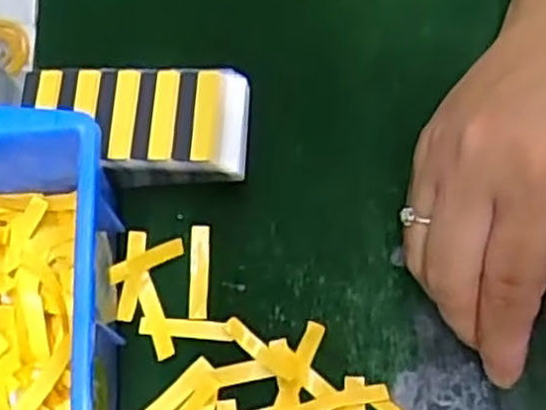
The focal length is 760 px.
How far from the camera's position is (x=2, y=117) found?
275 millimetres

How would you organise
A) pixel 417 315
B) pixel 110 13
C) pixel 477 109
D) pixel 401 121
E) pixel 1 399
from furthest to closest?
1. pixel 110 13
2. pixel 401 121
3. pixel 417 315
4. pixel 1 399
5. pixel 477 109

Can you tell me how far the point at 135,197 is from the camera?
32.7 cm

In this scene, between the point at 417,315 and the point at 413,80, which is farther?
the point at 413,80

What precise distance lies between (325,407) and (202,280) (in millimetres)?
72

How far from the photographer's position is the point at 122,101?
1.079ft

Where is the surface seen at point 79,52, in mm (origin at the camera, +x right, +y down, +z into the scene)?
(-123, -97, 492)

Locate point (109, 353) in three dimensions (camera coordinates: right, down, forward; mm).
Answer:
(-65, 58, 302)

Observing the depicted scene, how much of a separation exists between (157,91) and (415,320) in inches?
5.63

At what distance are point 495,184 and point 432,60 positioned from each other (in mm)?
127

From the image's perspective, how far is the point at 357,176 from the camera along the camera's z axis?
328mm

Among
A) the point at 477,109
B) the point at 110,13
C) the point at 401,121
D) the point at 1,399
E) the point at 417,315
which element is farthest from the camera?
the point at 110,13

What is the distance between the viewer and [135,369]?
0.30 meters

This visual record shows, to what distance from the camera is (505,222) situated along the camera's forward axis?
22.9cm

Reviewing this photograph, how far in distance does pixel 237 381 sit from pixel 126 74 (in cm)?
13.4

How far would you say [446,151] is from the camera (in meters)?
0.24

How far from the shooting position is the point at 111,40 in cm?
49.1

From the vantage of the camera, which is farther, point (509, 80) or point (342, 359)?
point (342, 359)

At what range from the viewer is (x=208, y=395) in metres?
0.30

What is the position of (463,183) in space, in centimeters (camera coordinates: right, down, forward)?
(5.9, -0.7, 23.6)

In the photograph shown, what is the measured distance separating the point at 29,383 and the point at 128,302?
5.3cm
